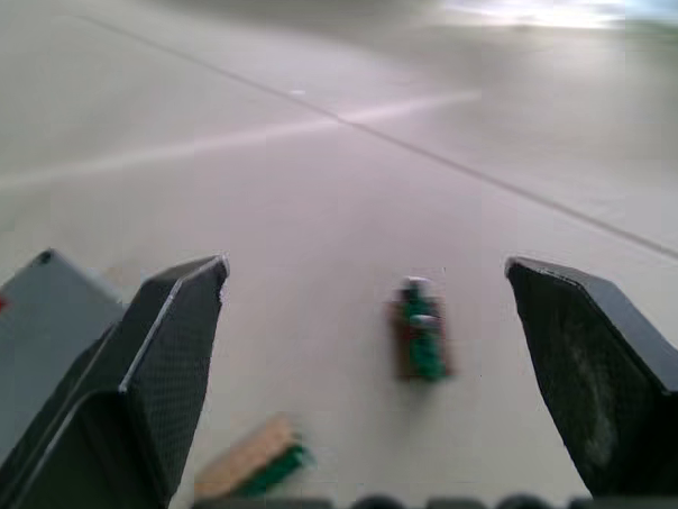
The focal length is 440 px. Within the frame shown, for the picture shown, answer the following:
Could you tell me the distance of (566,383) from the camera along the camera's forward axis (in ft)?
0.252

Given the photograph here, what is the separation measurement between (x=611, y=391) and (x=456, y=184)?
0.207 m

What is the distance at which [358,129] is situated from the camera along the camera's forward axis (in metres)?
0.300

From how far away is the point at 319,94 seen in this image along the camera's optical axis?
0.326 meters

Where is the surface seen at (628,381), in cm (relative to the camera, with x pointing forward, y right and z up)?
(6.2, 4.1, -1.8)

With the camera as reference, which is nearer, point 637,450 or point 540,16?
point 637,450

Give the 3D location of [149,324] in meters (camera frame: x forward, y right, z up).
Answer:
(0.066, -0.028, -0.010)

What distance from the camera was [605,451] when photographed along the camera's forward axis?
6.6cm

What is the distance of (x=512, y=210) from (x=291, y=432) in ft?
0.537

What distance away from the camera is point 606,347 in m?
0.066

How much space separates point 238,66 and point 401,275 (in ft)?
0.785

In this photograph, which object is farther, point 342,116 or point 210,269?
point 342,116

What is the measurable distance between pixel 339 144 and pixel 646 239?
0.185 metres

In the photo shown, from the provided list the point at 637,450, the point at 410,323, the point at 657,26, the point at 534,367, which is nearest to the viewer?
the point at 637,450

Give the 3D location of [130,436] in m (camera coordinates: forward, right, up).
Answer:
(0.061, -0.029, -0.025)

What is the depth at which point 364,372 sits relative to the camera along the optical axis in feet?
0.674

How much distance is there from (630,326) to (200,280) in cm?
7.4

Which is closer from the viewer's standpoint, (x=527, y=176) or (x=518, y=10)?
(x=527, y=176)

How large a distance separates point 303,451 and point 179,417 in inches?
5.04

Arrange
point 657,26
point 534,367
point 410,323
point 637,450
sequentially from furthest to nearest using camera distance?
point 657,26 → point 410,323 → point 534,367 → point 637,450

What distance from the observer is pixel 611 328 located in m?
0.066

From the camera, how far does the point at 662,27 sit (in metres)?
0.306

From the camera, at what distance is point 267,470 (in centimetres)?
18.1
